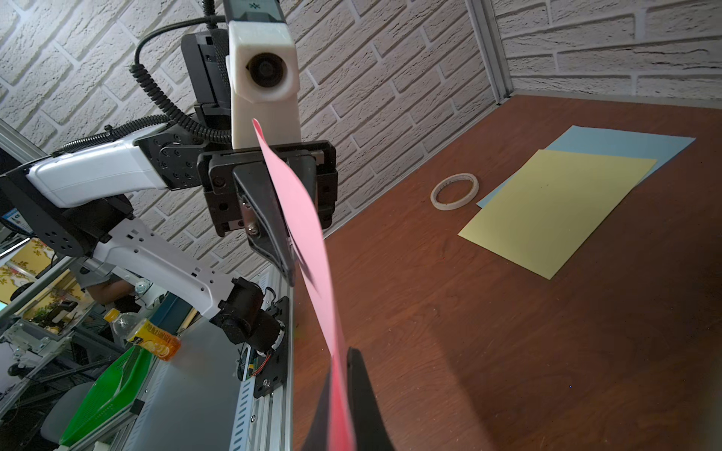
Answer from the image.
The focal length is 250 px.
How far back from the lens is the yellow paper sheet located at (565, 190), in cm? Tell me briefly. Depth: 36.7 cm.
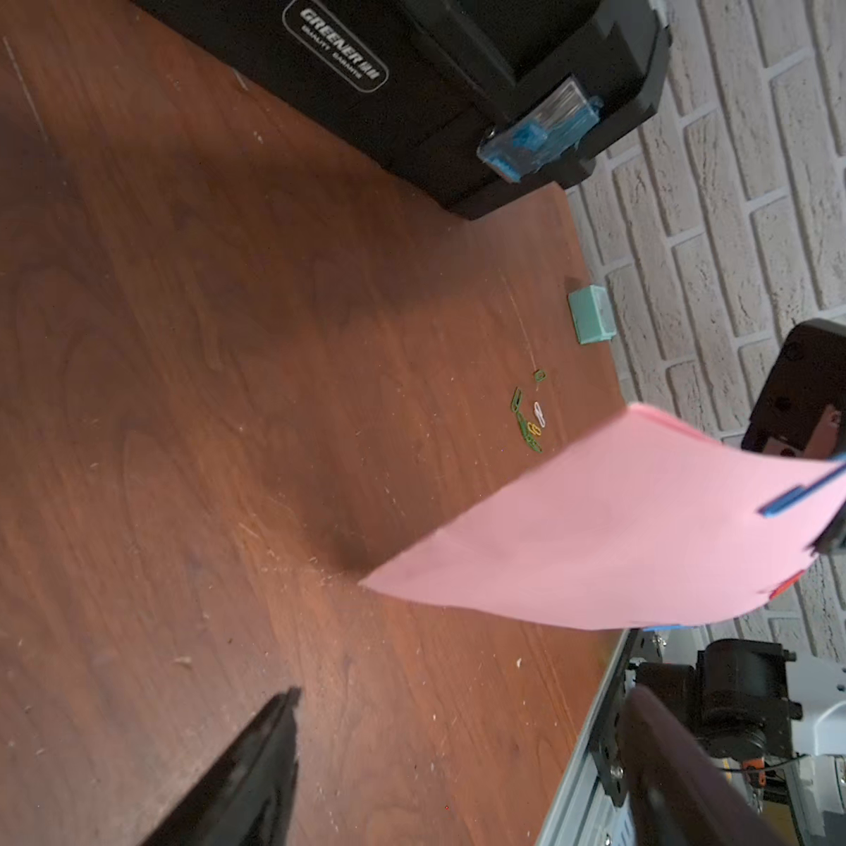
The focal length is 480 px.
How far back from the lens is the black toolbox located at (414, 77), in cm? Tell me briefly. Depth: 26.8 cm.
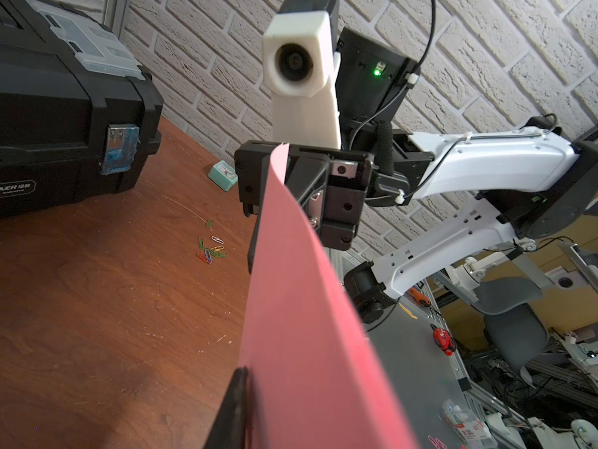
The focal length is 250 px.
How far back from the lens is the black toolbox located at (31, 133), in cm? Tell me briefly. Depth: 26.2 cm.
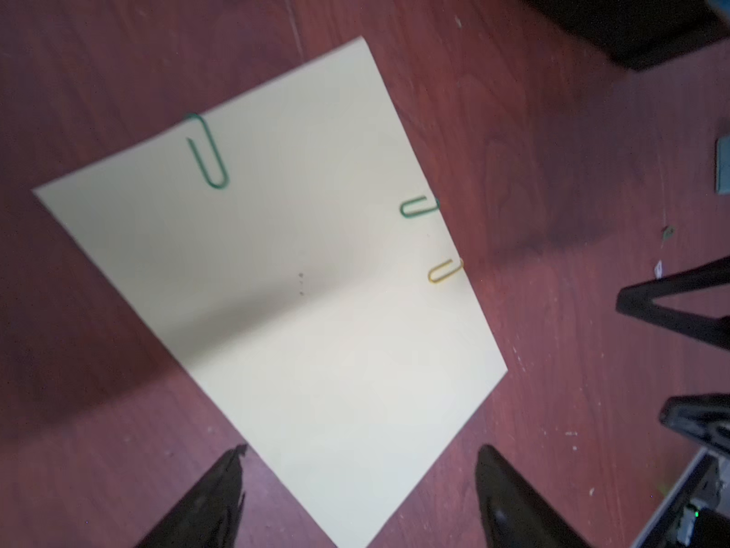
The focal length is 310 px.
How far back from the lens is the green paperclip located at (215, 185), in cm? Tell me briefly. Depth: 12.8 cm.
